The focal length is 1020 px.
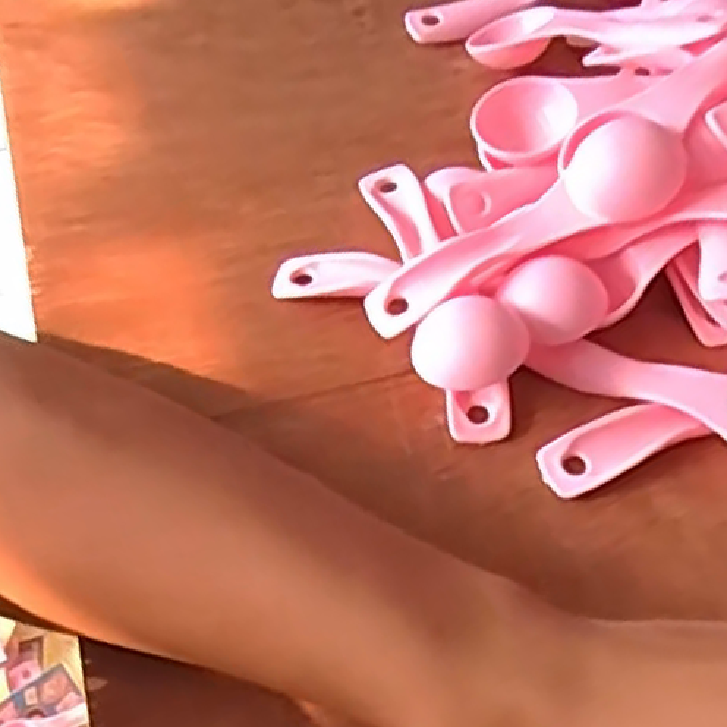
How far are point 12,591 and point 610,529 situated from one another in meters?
0.18

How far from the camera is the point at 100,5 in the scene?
1.565 ft

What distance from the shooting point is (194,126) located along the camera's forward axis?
16.75 inches

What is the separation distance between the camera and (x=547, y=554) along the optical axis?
31.8 cm

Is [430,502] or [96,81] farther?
[96,81]

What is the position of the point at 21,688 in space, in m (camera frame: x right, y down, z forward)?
(-0.308, 0.292, 0.887)

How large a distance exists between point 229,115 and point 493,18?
0.404ft

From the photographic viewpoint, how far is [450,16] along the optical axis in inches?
17.96

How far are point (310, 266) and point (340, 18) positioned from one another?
16.0 cm

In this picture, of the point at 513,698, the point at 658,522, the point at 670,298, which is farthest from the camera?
the point at 670,298

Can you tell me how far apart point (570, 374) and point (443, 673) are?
132 mm

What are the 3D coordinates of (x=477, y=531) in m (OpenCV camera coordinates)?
(0.036, 0.053, 0.323)

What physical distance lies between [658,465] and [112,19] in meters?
0.32

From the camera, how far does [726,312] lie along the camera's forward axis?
14.16 inches

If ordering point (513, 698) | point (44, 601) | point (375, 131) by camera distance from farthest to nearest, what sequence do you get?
point (375, 131)
point (44, 601)
point (513, 698)

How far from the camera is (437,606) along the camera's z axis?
0.26 metres

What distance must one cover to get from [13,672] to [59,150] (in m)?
0.63

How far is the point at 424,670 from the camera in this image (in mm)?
248

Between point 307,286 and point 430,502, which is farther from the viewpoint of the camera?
point 307,286

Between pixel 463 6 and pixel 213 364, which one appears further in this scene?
pixel 463 6

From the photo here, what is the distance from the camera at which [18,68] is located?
0.45 m

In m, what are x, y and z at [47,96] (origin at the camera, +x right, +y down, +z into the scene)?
(-0.135, -0.114, 0.436)

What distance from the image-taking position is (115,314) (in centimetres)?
37.2
